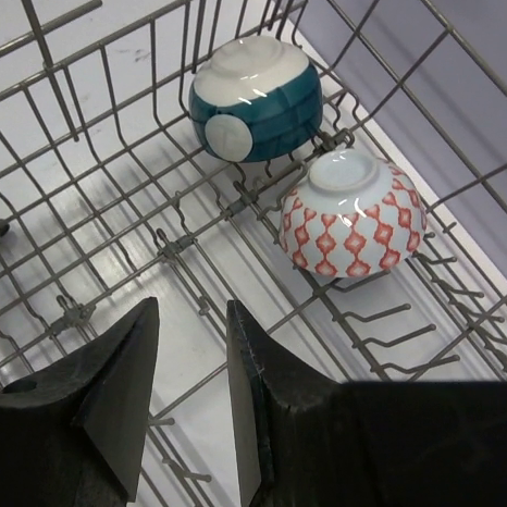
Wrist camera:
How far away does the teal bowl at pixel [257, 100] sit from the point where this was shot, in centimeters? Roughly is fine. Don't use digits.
Thirty-two centimetres.
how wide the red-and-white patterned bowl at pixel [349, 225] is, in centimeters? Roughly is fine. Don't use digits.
Eleven centimetres.
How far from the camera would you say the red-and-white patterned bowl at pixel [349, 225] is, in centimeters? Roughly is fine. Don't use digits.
Thirty-one centimetres.
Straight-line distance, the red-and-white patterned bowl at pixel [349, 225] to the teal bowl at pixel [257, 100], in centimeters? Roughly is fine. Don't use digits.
Eleven centimetres.
